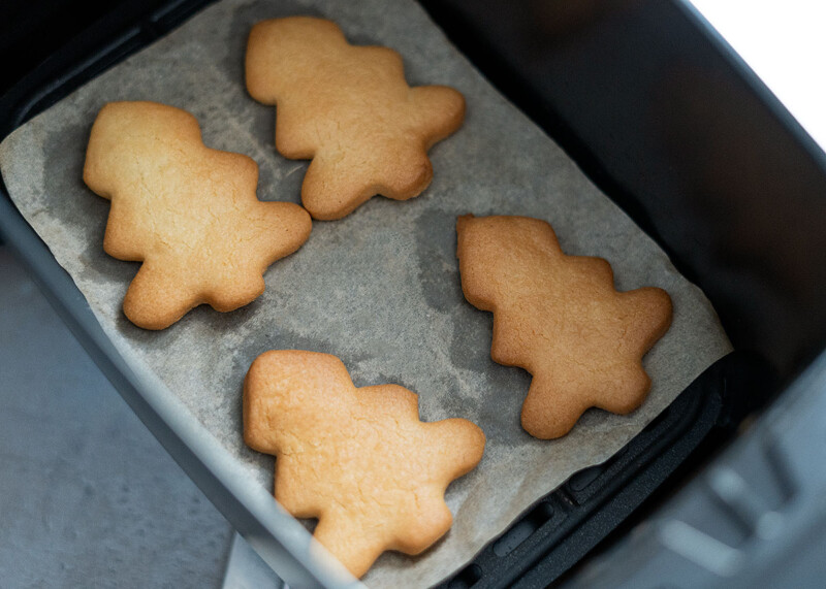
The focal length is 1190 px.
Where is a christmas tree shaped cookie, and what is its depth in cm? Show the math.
Position in the image: (355, 456)
Endpoints: (248, 373), (448, 526)
Apparent span = √((448 − 248)² + (526 − 373)²) = 252 px
True span ≈ 7.6 cm
Distance from the camera = focal length × true span / apparent span = 1190 × 7.6 / 252 = 35.9 cm
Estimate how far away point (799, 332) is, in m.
0.350
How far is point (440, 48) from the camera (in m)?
0.425
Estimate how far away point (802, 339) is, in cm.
34.9
